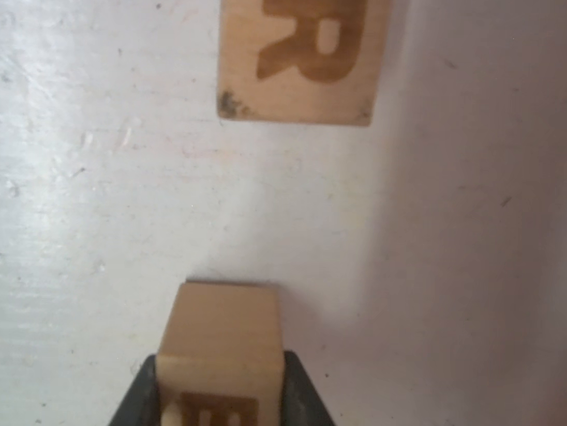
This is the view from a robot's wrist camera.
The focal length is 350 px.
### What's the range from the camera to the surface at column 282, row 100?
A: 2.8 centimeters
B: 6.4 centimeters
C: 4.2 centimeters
B: 6.4 centimeters

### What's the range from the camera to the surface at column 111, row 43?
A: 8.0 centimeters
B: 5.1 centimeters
A: 8.0 centimeters

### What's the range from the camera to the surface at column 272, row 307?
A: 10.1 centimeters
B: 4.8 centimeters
A: 10.1 centimeters

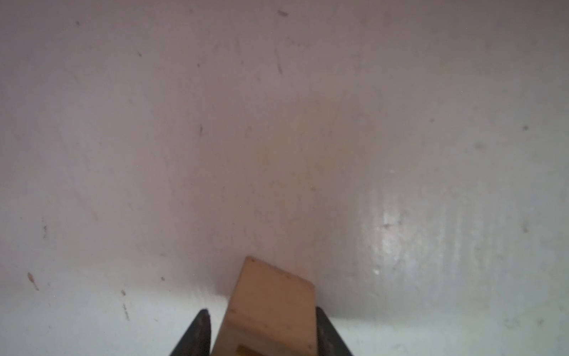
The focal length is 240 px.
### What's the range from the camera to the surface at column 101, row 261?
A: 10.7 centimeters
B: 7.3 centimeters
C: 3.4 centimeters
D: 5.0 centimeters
A: 10.7 centimeters

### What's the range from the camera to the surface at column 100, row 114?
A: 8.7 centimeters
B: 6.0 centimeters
A: 8.7 centimeters

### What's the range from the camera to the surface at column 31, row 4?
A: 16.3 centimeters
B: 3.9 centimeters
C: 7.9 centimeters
C: 7.9 centimeters

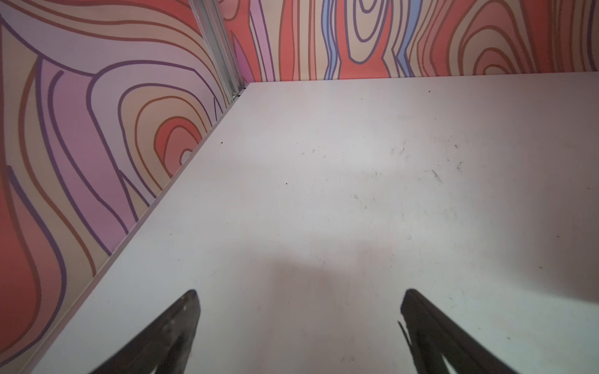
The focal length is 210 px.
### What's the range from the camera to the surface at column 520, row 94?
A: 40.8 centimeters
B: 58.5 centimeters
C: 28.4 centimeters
C: 28.4 centimeters

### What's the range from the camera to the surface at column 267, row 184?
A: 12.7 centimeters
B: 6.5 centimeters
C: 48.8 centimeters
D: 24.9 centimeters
D: 24.9 centimeters

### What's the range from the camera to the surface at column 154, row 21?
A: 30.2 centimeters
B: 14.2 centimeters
A: 30.2 centimeters

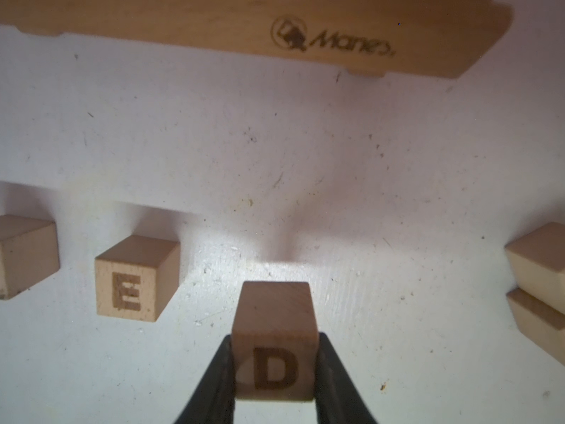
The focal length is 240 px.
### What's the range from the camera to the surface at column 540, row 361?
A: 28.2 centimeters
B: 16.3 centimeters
B: 16.3 centimeters

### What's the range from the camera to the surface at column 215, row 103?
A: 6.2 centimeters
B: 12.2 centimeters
B: 12.2 centimeters

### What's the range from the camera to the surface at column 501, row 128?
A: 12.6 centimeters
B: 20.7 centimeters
A: 12.6 centimeters

